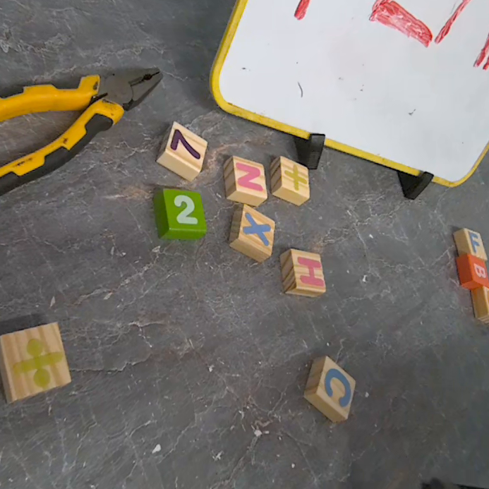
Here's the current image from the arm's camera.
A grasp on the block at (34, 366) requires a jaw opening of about 31 millimetres.
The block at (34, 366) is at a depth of 232 millimetres.
